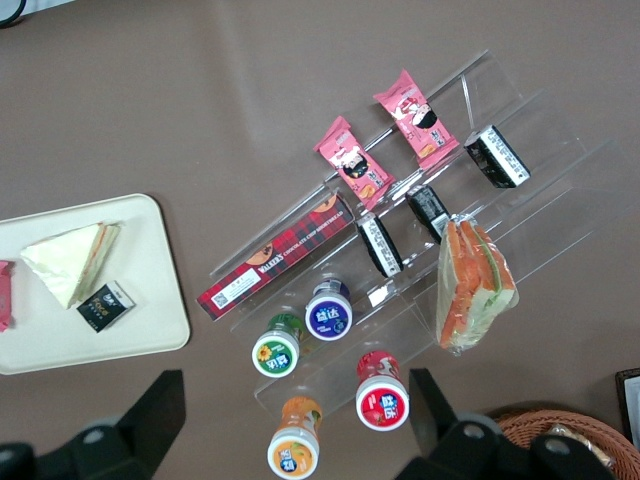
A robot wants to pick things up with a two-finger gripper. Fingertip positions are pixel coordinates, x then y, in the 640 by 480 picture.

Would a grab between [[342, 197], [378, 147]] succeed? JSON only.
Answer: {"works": false, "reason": "blocked"}

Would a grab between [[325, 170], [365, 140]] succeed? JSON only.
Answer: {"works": true}

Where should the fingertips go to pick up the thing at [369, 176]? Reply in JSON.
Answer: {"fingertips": [[320, 165], [382, 158]]}

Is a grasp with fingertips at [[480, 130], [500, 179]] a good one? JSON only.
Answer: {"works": false, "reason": "finger_hits_object"}

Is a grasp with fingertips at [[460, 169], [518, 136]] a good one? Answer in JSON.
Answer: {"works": true}

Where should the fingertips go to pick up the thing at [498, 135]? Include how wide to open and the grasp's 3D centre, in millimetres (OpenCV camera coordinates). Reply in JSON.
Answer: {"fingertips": [[479, 122], [506, 192]], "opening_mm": 90, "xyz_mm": [201, -98, 457]}

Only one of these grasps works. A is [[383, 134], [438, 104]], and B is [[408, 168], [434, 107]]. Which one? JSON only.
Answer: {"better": "A", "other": "blocked"}

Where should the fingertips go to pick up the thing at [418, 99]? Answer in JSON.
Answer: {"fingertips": [[393, 143], [434, 106]]}

